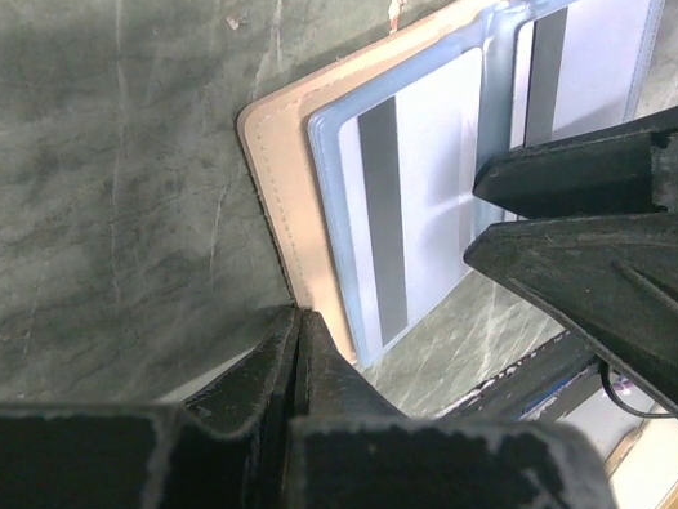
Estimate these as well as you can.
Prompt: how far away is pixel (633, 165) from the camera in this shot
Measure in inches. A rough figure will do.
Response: ~6 inches

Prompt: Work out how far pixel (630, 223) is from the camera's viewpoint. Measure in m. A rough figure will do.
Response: ~0.12 meters

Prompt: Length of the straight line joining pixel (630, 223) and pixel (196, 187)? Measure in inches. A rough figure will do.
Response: ~4 inches

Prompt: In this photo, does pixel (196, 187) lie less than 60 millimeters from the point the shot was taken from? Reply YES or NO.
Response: NO

